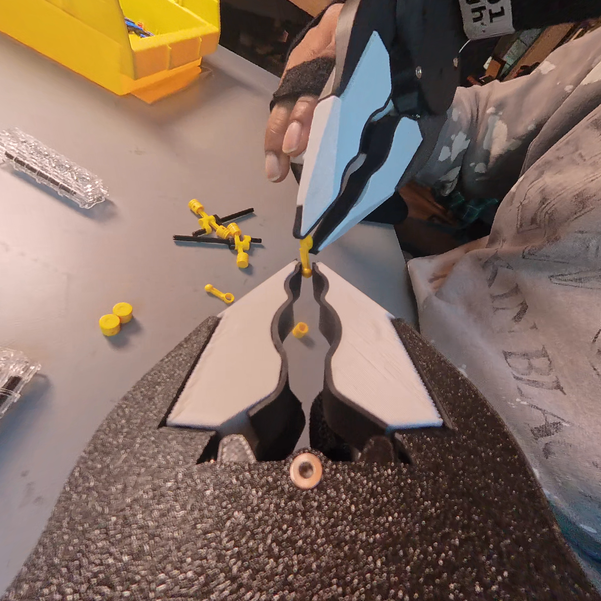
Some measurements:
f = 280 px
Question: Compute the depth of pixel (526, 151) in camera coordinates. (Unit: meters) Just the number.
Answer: 0.300

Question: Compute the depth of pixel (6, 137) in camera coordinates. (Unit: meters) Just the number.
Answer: 0.194

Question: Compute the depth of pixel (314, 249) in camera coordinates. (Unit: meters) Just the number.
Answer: 0.147

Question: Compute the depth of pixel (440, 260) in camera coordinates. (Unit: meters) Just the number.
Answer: 0.334

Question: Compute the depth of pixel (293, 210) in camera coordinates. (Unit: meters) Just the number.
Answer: 0.319

